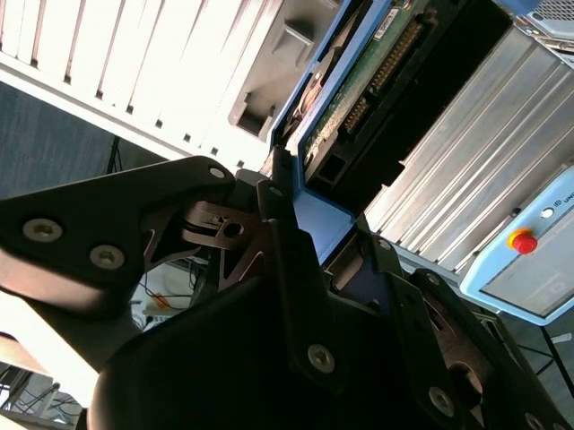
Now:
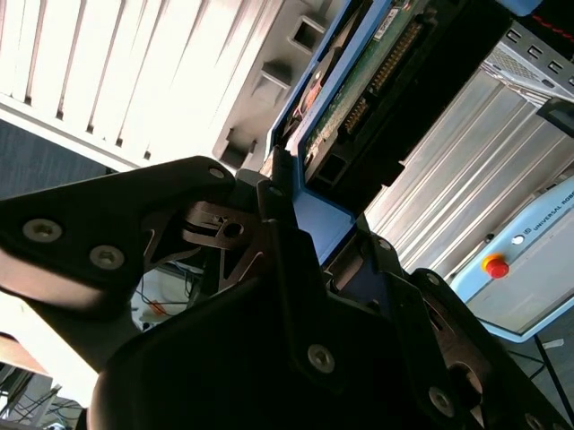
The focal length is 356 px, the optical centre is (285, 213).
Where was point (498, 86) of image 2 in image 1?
[531, 45]
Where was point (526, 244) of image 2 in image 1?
[556, 217]
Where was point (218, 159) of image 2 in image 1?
[234, 127]
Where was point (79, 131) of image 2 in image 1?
[88, 96]
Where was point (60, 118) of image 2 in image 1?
[68, 82]
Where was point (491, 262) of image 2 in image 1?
[518, 237]
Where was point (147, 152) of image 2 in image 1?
[159, 121]
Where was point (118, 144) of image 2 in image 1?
[129, 111]
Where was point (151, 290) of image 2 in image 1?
[154, 283]
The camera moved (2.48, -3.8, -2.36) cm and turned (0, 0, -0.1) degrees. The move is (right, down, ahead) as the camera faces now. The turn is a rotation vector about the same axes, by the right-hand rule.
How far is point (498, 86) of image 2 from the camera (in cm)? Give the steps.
In image 1: (531, 45)
Lens distortion: small
Without the rotation = (531, 45) rotated by (0, 0, 0.1) degrees = (531, 45)
Parallax in y = 45 - 86 = -41 px
Pixels from centre = 45 - 213 = -168 px
Depth = (focal length × move down - pixels from centre × move ahead) / parallax = (356 × (-3.8) - (-168) × (-2.36)) / (-41) = (-1352.8 - 396.48) / (-41) = -1749.28 / (-41) = 42.7 cm
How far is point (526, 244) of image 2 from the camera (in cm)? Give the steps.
In image 1: (556, 217)
Lens distortion: small
Without the rotation = (556, 217) rotated by (0, 0, 0.1) degrees = (556, 217)
Parallax in x = 556 - 526 = 30 px
Pixels from centre = 556 - 285 = 271 px
Depth = (focal length × move right - pixels from centre × move ahead) / parallax = (356 × 2.48 - 271 × (-2.36)) / 30 = (882.88 - (-639.56)) / 30 = 1522.44 / 30 = 50.7 cm
